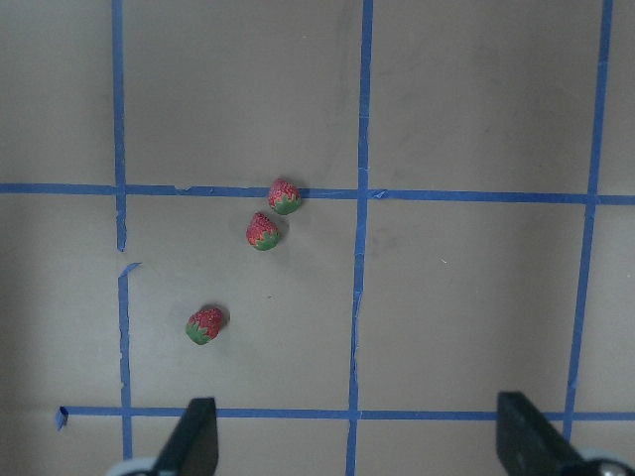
Query: distance camera point (331, 121)
Use cm. Number only.
Result: 45.7
Query: What distance separates point (517, 329) from point (213, 20), in cm? Number only.
Result: 44.0
Query: Estimate the true distance between point (106, 265) and point (590, 28). Use cm. Number only.
Result: 53.8
Query: Now find how far point (331, 121) is from point (388, 343). Use cm. Number only.
Result: 23.8
Query: Where along the depth axis is point (106, 265), counting from the camera, in cm? Number only.
Result: 47.1
